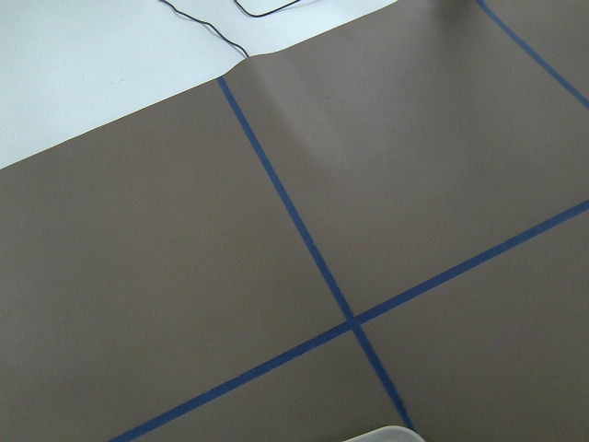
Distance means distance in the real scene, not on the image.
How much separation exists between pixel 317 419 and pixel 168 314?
194 millimetres

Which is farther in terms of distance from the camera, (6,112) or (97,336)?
(6,112)

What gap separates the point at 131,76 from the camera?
78.5cm

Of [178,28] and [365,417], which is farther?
[178,28]

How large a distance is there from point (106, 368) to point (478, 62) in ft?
1.967

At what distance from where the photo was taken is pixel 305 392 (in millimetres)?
425

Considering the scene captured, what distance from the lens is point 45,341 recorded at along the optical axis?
476mm

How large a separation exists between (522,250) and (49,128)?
761 millimetres

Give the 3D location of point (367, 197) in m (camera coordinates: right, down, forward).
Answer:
(0.087, -0.031, 0.511)

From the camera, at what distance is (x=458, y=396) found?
1.344 feet

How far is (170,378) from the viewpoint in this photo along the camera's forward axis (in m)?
0.445

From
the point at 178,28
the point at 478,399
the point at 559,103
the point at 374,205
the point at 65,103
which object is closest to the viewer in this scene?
the point at 478,399

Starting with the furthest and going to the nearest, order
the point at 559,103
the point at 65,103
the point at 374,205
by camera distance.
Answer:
the point at 65,103, the point at 559,103, the point at 374,205

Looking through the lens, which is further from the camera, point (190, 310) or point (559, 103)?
point (559, 103)

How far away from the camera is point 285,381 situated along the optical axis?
0.431m

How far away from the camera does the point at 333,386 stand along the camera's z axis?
425 mm

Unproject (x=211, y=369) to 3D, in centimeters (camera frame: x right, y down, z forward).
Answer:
(-8.7, 15.2, 44.4)

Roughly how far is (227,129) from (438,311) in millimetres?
350

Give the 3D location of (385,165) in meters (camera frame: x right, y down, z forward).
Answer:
(0.111, -0.072, 0.528)

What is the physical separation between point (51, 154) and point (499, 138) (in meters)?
0.591

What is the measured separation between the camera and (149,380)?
44.6cm

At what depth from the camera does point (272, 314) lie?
46.2cm

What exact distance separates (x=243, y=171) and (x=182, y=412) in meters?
0.285
